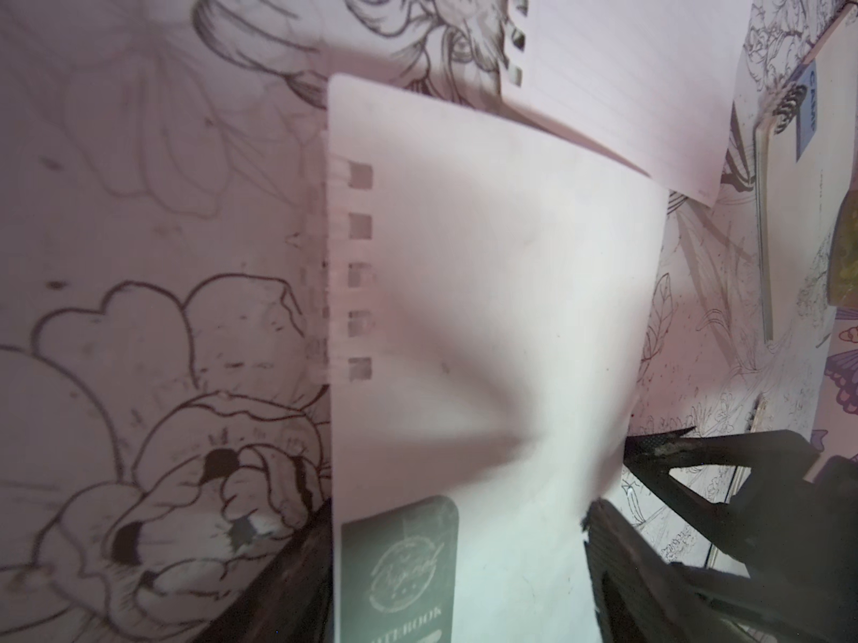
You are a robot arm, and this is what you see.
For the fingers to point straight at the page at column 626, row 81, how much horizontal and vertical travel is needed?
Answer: Right 59 millimeters; up 101 millimeters
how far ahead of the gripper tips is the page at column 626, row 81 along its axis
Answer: 99 millimeters
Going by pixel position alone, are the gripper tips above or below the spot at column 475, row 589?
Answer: Above
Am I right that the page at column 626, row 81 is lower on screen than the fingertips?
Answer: No
